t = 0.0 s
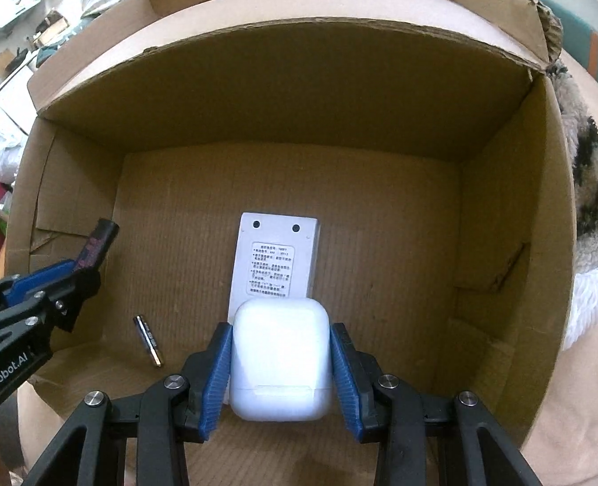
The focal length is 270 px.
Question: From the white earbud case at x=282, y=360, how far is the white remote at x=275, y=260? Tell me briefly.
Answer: About 6.1 cm apart.

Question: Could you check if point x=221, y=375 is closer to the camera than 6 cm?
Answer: no

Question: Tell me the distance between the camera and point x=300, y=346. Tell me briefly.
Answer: About 10.1 cm from the camera.

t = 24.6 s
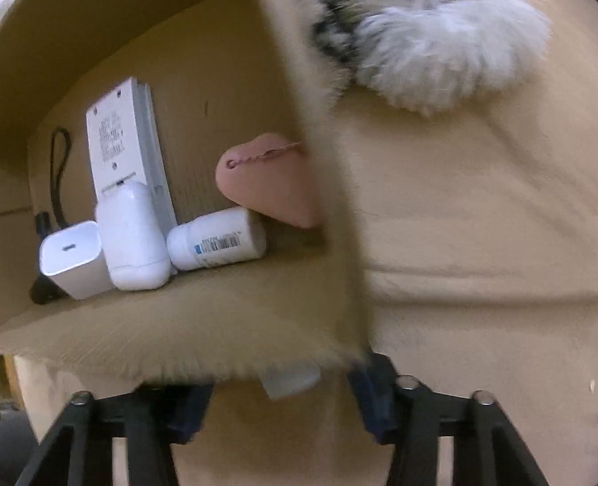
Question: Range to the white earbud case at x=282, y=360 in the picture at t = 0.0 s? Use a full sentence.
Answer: The camera is 9.8 cm from the white earbud case at x=282, y=360 in the picture at t = 0.0 s.

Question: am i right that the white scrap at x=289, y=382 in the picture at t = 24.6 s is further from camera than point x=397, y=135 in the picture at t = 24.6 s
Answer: no

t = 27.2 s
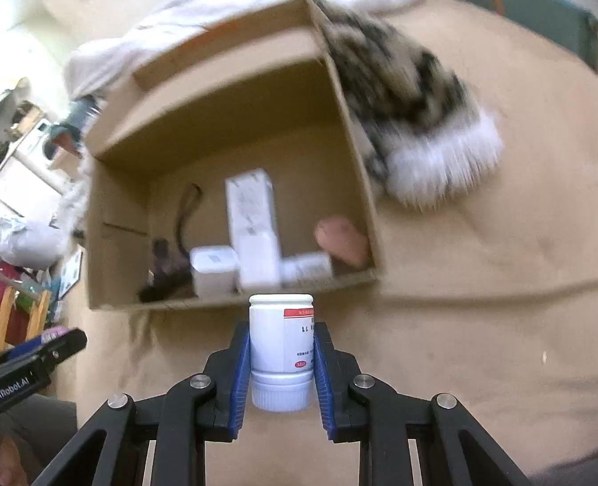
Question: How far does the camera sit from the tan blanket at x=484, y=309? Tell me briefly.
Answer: 19.2 cm or so.

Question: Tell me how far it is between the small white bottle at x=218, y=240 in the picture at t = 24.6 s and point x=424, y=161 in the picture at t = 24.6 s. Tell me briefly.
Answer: Just about 10.7 cm.

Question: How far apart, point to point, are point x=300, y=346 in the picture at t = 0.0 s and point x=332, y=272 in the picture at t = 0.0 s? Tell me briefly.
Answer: roughly 6.6 cm

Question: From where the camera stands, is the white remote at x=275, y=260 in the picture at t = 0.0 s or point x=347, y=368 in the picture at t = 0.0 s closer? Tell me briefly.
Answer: Point x=347, y=368 in the picture at t = 0.0 s sits closer.

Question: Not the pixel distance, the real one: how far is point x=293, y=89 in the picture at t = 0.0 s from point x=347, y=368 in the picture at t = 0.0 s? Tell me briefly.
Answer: About 11.6 cm.

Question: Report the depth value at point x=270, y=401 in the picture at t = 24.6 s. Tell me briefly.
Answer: Estimated at 11.9 cm.

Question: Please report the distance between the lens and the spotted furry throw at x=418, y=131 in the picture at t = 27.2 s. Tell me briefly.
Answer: About 27.7 cm.

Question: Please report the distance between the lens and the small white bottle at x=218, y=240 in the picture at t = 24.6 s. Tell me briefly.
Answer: Depth: 11.9 cm.

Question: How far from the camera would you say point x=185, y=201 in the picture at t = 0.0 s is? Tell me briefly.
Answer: 18.6 cm from the camera.

